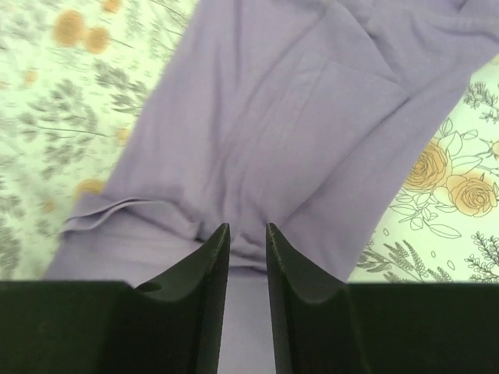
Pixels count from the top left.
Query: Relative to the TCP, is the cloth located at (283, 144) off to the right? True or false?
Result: true
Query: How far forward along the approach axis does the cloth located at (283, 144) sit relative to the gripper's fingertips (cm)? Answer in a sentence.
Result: Measured along the approach axis, the fingertips are short of the cloth located at (283, 144) by 10.7 cm.
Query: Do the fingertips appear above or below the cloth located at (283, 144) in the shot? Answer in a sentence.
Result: The fingertips appear below the cloth located at (283, 144) in the shot.
